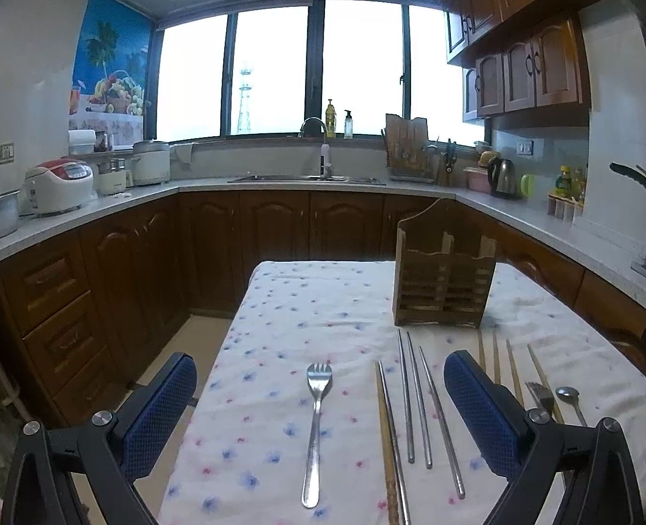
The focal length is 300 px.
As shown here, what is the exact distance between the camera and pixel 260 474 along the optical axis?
7.96 inches

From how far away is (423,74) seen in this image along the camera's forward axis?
179.0 centimetres

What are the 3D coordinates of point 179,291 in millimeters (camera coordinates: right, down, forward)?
(-798, 158, 1535)

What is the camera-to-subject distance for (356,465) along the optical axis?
0.704ft

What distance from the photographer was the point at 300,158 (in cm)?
188.0

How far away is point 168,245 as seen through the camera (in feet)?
4.580

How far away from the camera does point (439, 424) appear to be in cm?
25.4

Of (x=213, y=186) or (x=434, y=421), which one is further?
(x=213, y=186)

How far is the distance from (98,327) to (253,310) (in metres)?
0.842

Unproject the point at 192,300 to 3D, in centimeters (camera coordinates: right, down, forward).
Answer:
(-77.0, 22.2, 164.4)

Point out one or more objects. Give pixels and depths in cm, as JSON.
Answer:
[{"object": "steel fork", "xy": [316, 426], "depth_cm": 25.8}, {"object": "cloth-covered counter", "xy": [345, 294], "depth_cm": 52.9}, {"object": "wooden chopstick", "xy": [387, 464], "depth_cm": 21.3}]

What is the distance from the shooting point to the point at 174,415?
0.082 m

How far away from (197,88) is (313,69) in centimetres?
89.8

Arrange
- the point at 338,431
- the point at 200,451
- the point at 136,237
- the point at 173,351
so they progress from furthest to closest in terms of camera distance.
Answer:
1. the point at 173,351
2. the point at 136,237
3. the point at 338,431
4. the point at 200,451

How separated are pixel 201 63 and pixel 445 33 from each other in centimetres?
184.2

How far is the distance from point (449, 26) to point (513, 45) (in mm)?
748

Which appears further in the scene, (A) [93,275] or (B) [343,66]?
(B) [343,66]

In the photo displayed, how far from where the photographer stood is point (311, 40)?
1.739 meters
